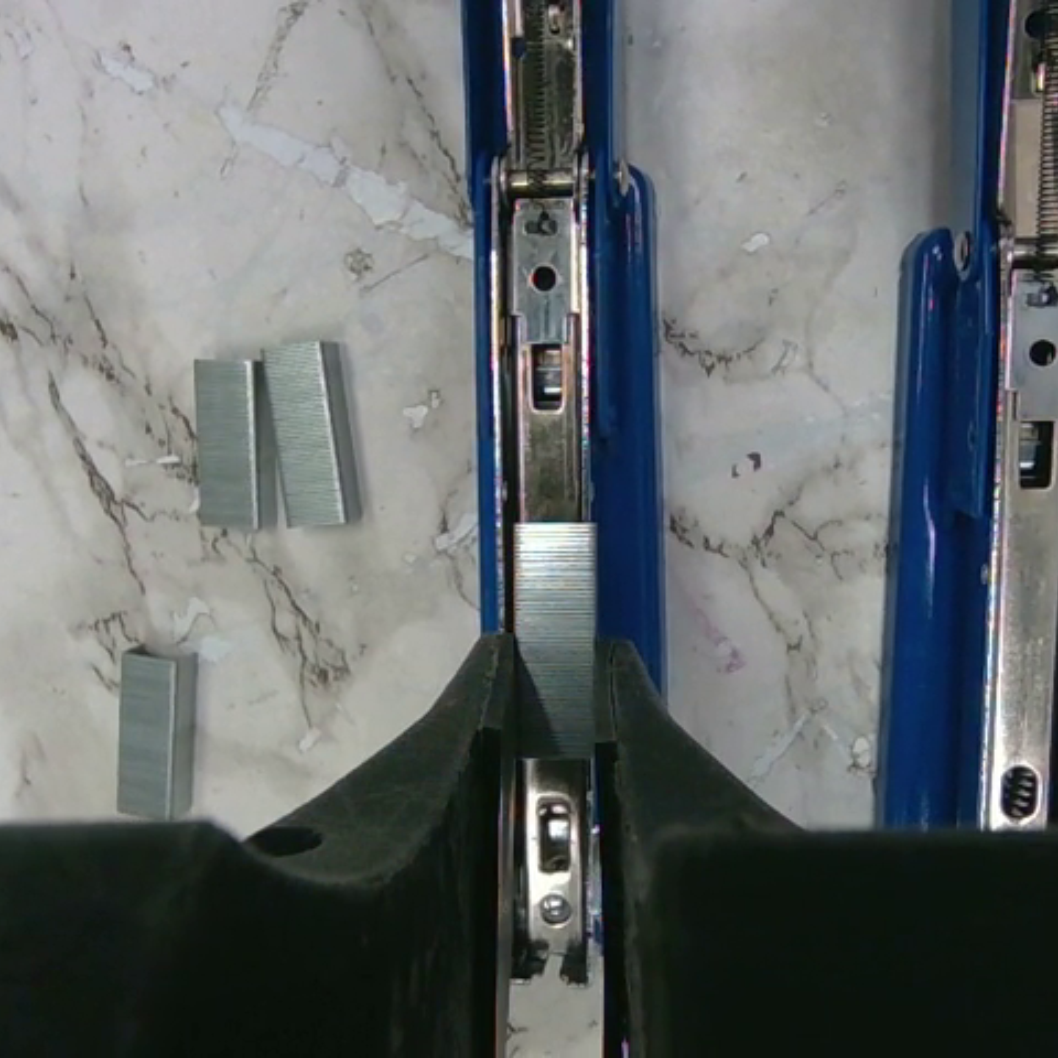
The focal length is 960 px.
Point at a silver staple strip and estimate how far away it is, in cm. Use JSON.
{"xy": [234, 446], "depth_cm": 18.5}
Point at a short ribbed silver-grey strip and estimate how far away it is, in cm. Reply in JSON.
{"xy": [305, 391], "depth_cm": 18.2}
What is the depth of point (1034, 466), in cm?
14.9
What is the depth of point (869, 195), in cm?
16.9
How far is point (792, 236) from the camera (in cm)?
17.2
